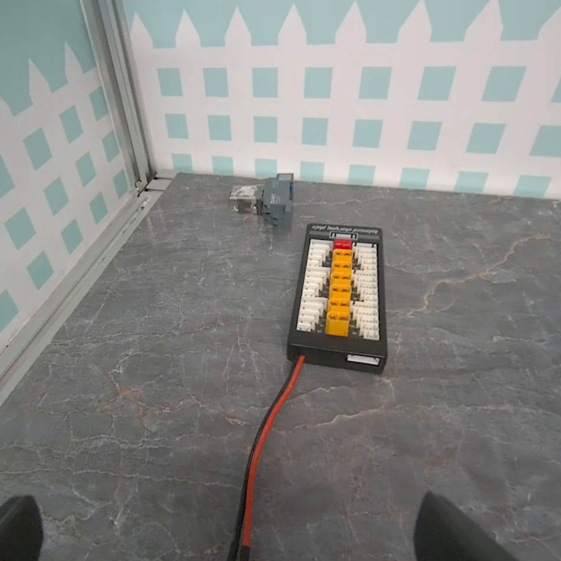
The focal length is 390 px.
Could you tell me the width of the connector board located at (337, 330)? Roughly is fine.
65 millimetres
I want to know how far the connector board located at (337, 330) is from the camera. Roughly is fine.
280 millimetres
